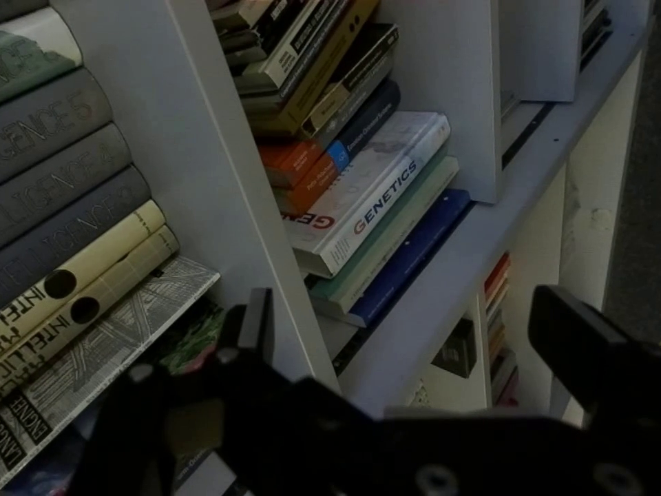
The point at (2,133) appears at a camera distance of 12.0 in.
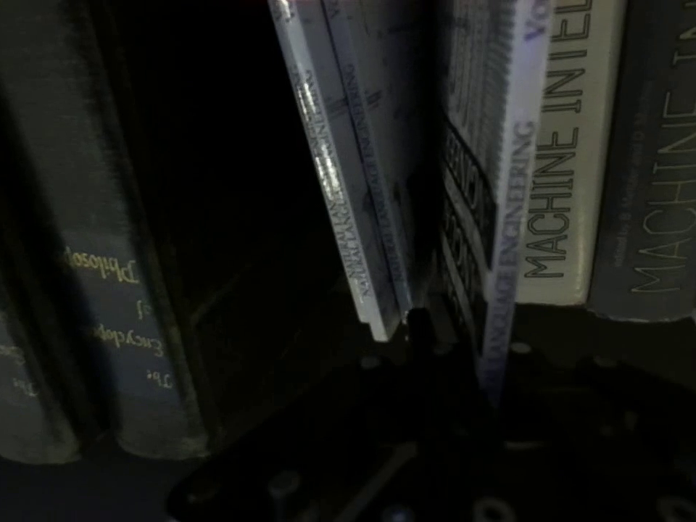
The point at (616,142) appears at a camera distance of 6.5 in.
